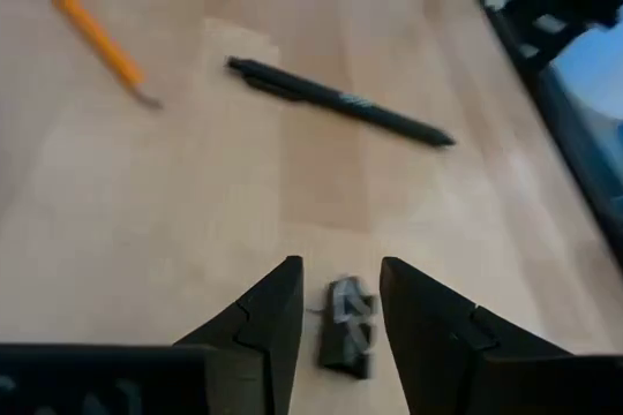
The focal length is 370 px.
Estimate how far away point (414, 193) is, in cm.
20.1
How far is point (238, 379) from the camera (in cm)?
4.3
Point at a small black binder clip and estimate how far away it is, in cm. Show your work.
Position in the image: (345, 329)
Edges: (343, 371), (350, 276)
Span in the image = √((350 - 343)² + (371 - 276)²) = 95 px
True span ≈ 3.6 cm
Distance from the camera = focal length · true span / span in the image = 370 · 3.6 / 95 = 14.0 cm
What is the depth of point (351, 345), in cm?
12.9
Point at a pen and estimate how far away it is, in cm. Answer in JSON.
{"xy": [339, 102], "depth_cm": 20.9}
